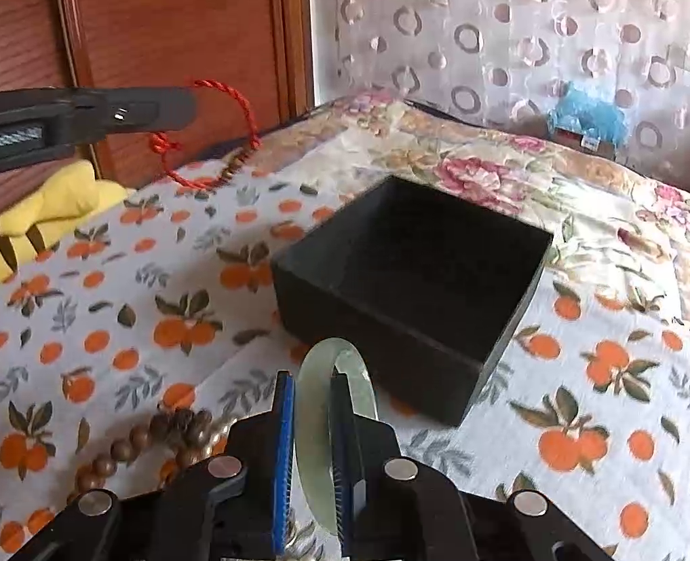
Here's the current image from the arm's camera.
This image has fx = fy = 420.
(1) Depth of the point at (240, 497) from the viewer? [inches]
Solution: About 2.9 inches
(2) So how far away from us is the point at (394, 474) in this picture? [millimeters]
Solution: About 77 millimeters
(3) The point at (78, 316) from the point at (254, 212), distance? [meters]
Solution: About 0.180 meters
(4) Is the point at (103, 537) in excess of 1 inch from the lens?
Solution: Yes
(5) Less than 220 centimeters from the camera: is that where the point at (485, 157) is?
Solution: Yes
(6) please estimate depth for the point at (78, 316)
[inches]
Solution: About 10.8 inches
